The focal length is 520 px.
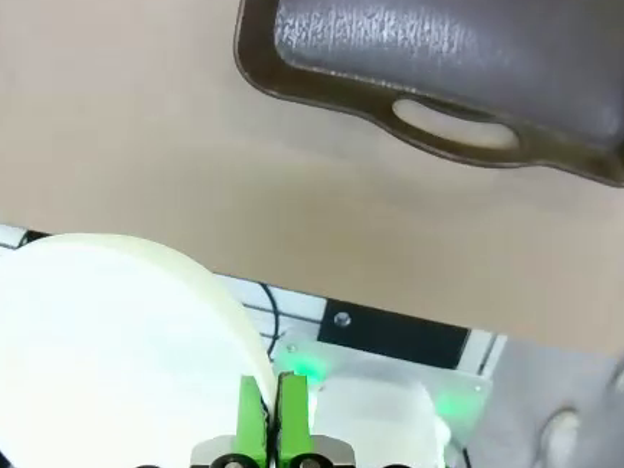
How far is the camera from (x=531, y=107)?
0.319 meters

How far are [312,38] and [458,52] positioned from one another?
94 millimetres

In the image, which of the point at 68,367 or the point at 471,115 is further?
the point at 471,115

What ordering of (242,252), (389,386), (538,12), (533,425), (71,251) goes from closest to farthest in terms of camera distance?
1. (71,251)
2. (538,12)
3. (242,252)
4. (389,386)
5. (533,425)

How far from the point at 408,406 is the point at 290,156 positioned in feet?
1.001

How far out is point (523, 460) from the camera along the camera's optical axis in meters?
1.499

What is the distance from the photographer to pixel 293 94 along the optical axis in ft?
0.998

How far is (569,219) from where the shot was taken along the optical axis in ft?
1.125

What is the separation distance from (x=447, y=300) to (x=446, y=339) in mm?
175

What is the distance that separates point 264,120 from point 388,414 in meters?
0.319

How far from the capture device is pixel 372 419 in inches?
19.32

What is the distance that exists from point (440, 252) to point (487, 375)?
255mm

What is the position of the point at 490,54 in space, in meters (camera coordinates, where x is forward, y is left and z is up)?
(0.311, -0.116, 0.116)

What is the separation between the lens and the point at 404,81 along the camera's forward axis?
12.68 inches

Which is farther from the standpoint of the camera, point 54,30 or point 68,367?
point 54,30

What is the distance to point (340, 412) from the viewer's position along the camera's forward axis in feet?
1.644

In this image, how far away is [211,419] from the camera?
6.58 inches

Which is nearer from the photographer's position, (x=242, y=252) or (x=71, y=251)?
(x=71, y=251)

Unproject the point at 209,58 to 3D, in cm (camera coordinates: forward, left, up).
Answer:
(32.7, 6.5, 11.6)

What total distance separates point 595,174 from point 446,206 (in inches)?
4.14

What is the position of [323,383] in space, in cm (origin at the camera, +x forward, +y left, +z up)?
(54.3, -1.4, -16.0)

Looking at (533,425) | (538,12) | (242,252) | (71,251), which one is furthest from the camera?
(533,425)

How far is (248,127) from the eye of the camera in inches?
13.42
